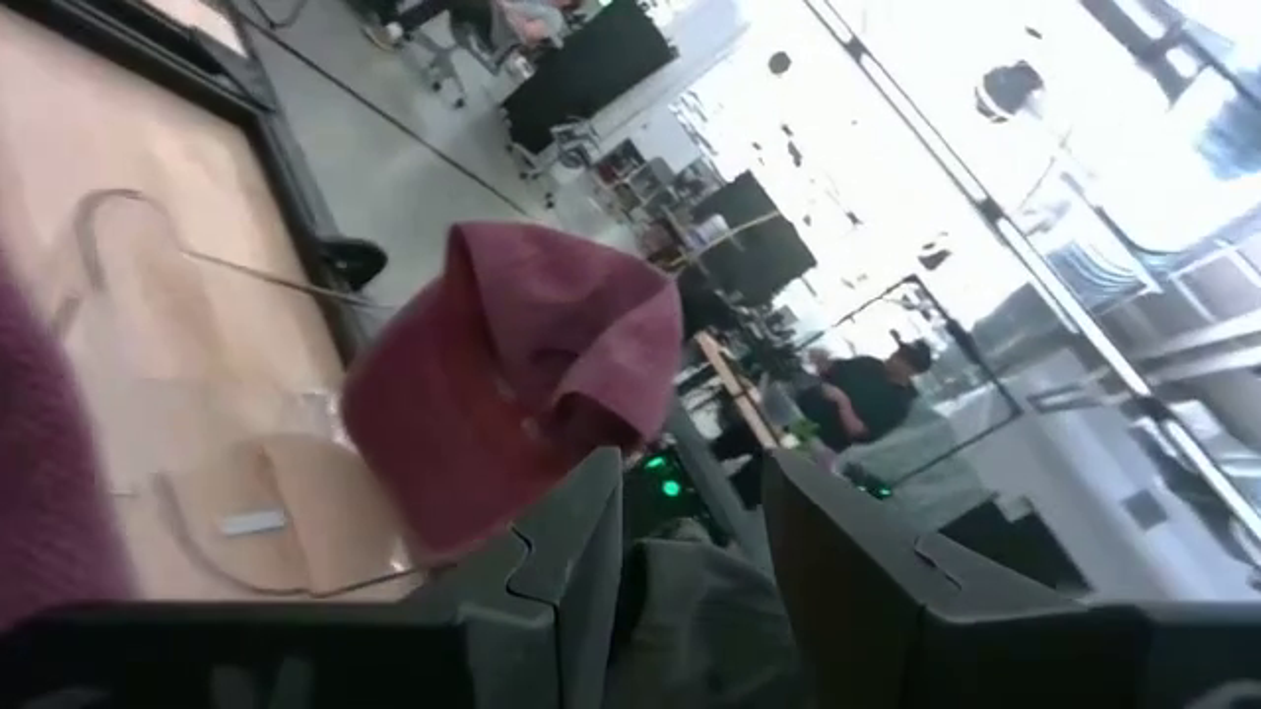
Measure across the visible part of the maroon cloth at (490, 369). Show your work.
True size: about 22.9 cm
Edges: (361, 451), (652, 269)
Apparent size = sqrt((652 - 361)^2 + (451 - 269)^2) = 343 px
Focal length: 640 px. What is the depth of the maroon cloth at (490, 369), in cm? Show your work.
Distance = focal length * true size / apparent size = 640 * 22.9 / 343 = 42.7 cm
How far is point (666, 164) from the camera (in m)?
4.268
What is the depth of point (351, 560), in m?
0.372
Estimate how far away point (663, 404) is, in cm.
35.9
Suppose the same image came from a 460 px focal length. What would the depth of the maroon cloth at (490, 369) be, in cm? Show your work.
Distance = focal length * true size / apparent size = 460 * 22.9 / 343 = 30.7 cm
